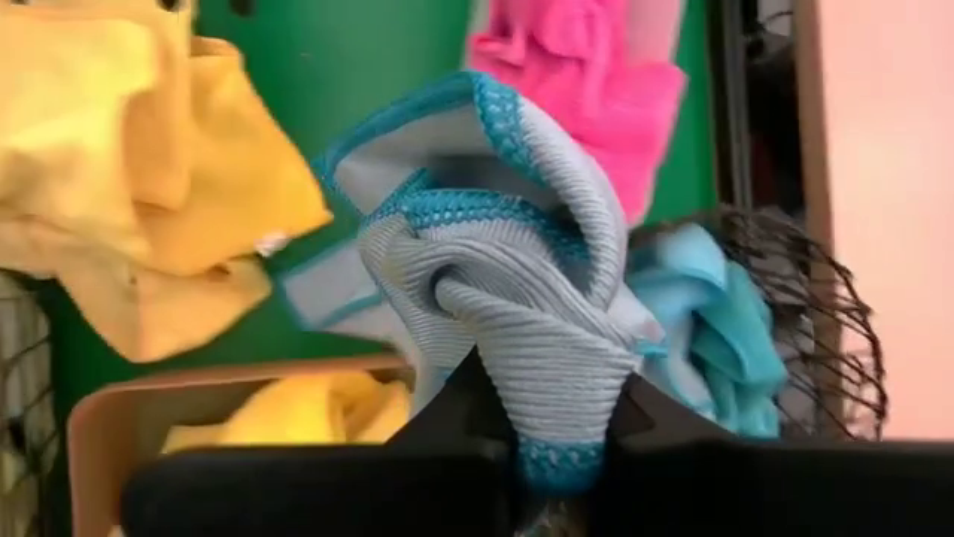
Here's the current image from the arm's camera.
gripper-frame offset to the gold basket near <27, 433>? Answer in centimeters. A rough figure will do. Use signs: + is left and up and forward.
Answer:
25, -12, 11
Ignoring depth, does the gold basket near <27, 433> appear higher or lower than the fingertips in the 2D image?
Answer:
lower
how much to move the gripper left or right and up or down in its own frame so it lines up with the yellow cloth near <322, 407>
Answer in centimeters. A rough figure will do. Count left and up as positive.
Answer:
10, -12
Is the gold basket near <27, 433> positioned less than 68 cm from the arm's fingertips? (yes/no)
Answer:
yes
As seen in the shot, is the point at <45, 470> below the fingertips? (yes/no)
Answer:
yes
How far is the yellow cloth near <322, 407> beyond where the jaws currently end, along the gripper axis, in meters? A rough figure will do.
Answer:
0.14
